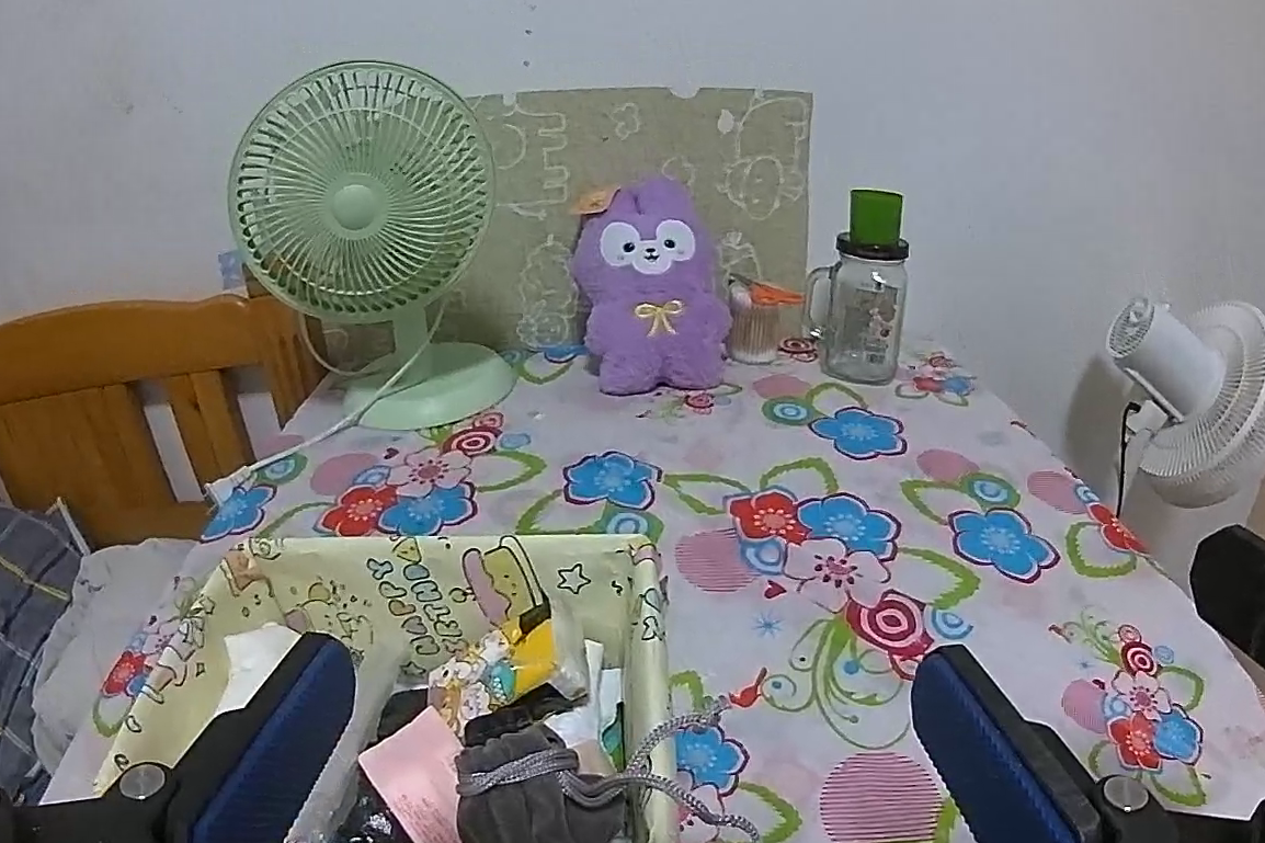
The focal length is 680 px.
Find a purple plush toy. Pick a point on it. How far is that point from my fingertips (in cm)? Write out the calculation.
Where the fingertips would meet: at (626, 623), depth ≈ 13.1 cm
Purple plush toy: at (650, 285), depth ≈ 61.5 cm
Forward = object depth − fingertip depth = 61.5 − 13.1 = 48.4 cm
Right of the fingertips ≈ 2.1 cm
Down from the fingertips ≈ -18.6 cm
Total distance = √(forward² + right² + down²) = √(48.4² + 2.1² + (-18.6)²) = 51.9 cm
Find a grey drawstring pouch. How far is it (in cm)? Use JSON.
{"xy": [535, 800], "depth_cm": 19.9}
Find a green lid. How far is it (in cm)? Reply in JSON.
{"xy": [876, 217], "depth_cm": 57.7}
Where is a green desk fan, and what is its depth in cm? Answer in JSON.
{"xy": [365, 230], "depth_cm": 46.2}
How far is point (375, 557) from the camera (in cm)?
28.0
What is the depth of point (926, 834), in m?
0.239
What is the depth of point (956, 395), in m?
0.621
